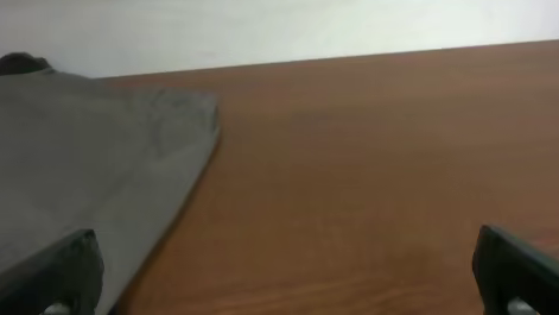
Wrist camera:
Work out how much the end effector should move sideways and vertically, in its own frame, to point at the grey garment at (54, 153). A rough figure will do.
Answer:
8 in to the left and 5 in down.
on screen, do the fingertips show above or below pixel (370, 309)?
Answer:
Above.
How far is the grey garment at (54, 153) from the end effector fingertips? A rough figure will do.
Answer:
Roughly 13 in.
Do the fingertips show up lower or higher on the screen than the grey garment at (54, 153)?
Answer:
Lower.
